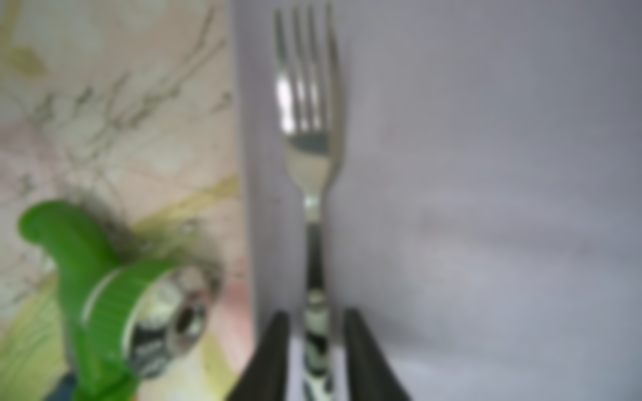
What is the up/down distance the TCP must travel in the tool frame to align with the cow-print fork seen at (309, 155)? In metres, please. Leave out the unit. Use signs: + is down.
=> -0.062
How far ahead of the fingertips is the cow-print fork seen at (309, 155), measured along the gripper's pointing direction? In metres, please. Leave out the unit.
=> 0.020
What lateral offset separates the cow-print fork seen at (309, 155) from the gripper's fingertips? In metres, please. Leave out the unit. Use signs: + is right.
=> -0.003
